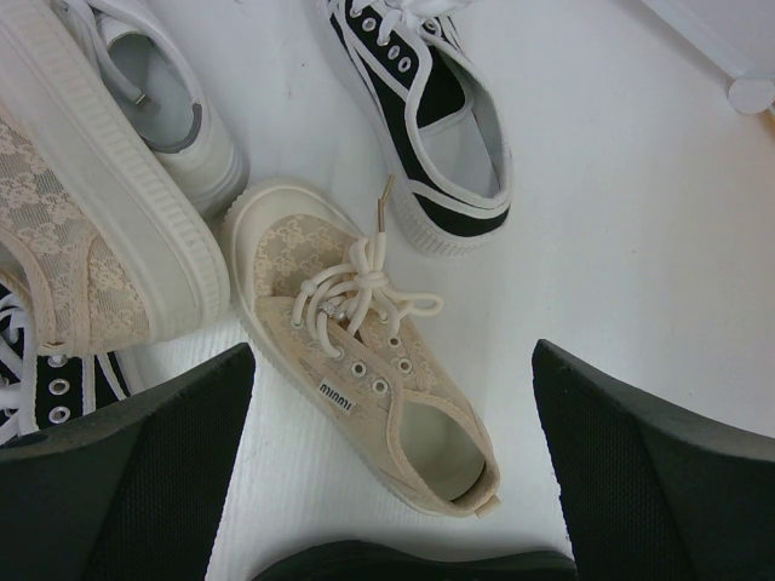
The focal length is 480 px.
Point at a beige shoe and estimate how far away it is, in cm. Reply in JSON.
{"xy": [321, 309], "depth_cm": 27.6}
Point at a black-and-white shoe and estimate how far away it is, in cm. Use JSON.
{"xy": [394, 51], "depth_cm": 28.1}
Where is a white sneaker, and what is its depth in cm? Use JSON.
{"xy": [122, 39], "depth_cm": 27.5}
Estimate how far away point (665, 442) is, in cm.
7.4
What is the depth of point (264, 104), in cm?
34.1
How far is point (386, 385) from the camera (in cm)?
26.7
